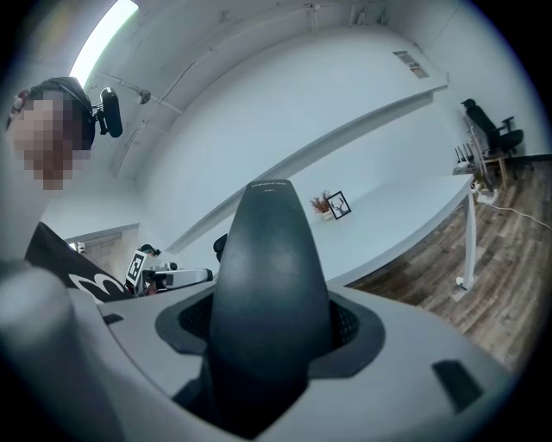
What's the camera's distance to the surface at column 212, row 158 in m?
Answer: about 1.34 meters
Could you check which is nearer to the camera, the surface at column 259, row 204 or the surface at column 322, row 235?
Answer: the surface at column 259, row 204
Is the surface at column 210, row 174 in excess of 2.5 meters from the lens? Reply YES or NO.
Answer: NO
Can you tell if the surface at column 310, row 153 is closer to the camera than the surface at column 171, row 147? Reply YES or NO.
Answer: YES
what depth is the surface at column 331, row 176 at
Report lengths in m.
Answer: about 1.24 meters
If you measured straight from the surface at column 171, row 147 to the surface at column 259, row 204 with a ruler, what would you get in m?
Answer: about 2.22 meters
